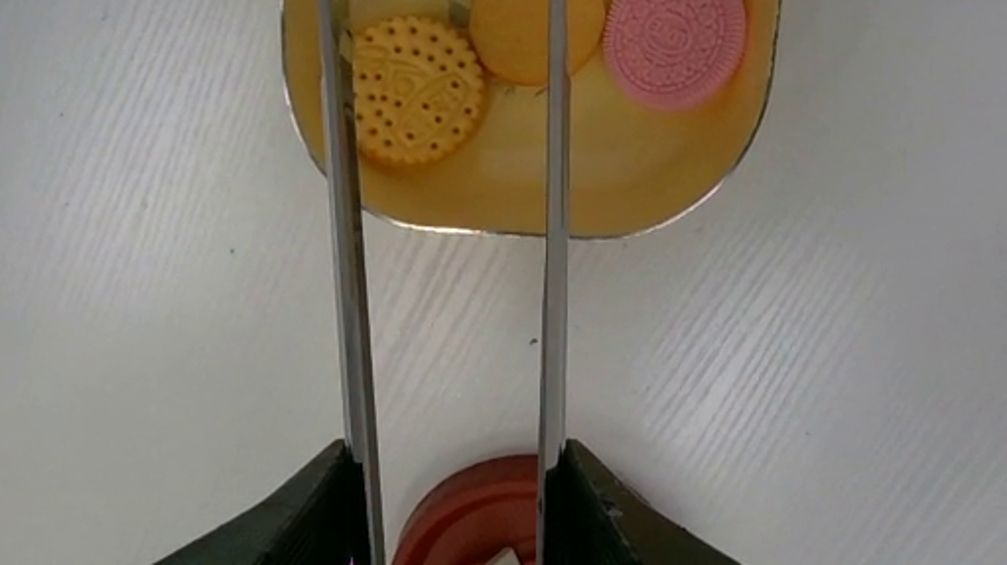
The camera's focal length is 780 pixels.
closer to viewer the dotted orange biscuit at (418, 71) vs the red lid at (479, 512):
dotted orange biscuit
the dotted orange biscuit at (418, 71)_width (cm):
4.1
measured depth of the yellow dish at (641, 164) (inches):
9.7
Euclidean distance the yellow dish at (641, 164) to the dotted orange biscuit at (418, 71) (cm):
7.7
